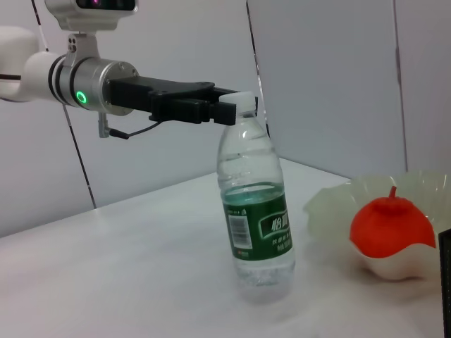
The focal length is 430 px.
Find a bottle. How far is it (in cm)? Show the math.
Pixel: (249, 170)
Opposite edges: (237, 93), (266, 285)
Apparent size = sqrt((266 - 237)^2 + (285 - 93)^2) = 194 px
Actual size ≈ 19.6 cm
Distance = focal length * actual size / apparent size = 430 * 19.6 / 194 = 43.4 cm
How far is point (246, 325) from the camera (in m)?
0.413
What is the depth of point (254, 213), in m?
0.411
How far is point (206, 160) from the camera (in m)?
0.935
